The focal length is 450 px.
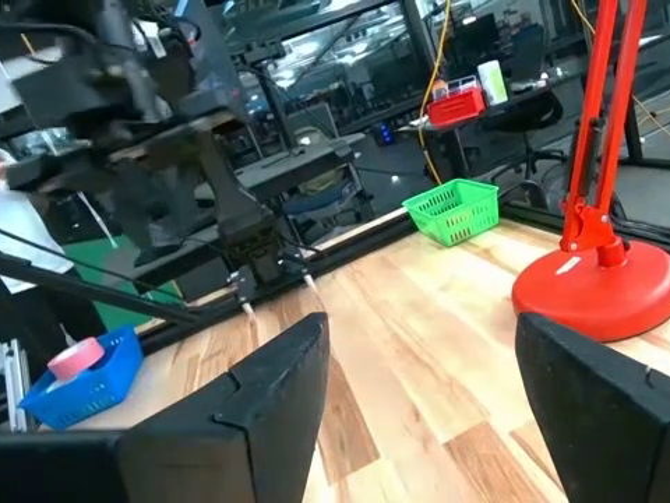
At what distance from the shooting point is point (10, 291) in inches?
29.36

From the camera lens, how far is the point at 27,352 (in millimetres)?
713

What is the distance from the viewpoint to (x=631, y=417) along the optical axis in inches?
2.38

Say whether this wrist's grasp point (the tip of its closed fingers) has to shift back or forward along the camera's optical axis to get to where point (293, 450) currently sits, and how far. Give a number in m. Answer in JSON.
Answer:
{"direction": "back", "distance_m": 0.028}

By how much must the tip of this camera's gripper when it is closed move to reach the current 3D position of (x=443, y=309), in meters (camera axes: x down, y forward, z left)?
(0.047, 0.396, -0.101)

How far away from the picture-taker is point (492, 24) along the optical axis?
133.06 inches

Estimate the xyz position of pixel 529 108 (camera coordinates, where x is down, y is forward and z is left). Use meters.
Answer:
(-0.945, 2.845, -1.284)

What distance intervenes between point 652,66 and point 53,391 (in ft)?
15.426

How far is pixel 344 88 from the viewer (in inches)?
143.15

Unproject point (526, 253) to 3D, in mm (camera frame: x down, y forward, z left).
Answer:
(3, 543, -241)

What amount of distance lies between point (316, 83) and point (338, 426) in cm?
356.1

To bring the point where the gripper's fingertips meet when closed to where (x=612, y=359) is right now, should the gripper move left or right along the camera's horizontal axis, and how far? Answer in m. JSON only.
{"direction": "right", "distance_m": 0.025}

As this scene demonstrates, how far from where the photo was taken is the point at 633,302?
0.337 metres

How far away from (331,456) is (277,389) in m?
0.326

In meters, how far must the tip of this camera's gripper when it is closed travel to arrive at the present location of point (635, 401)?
0.051

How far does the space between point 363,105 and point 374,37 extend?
1.748 feet

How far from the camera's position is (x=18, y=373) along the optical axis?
26.58 inches

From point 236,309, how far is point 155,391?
19.0 centimetres

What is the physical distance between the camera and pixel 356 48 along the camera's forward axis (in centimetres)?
357.6

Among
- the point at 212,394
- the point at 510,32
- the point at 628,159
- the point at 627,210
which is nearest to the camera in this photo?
the point at 212,394

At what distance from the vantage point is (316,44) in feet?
11.702

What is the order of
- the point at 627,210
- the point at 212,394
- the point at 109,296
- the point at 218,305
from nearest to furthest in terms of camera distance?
the point at 212,394, the point at 109,296, the point at 218,305, the point at 627,210

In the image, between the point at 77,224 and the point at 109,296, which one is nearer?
the point at 109,296

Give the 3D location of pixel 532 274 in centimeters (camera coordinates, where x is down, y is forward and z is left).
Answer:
(2.3, 43.8, -20.1)

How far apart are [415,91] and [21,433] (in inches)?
153.14

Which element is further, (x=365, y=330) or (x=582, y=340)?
(x=365, y=330)

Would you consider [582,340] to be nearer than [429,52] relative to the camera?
Yes
